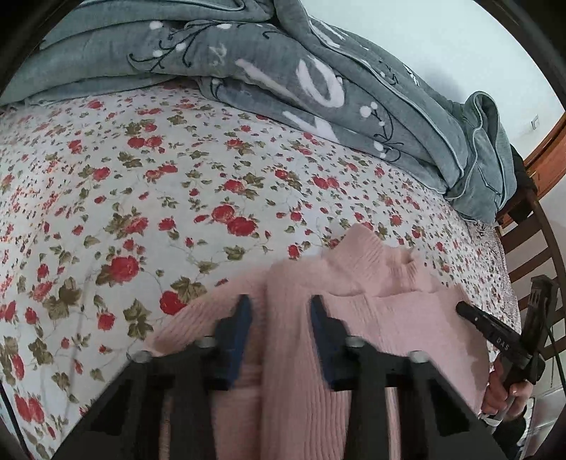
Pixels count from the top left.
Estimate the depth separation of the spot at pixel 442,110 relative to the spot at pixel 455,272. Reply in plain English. It's 50mm deeper.
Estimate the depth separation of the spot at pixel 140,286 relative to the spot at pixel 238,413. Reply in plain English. It's 28mm deeper.
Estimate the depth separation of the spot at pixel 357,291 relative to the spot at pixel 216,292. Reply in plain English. It's 42mm deeper.
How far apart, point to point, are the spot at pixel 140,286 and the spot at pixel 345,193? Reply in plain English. Looks like 249mm.
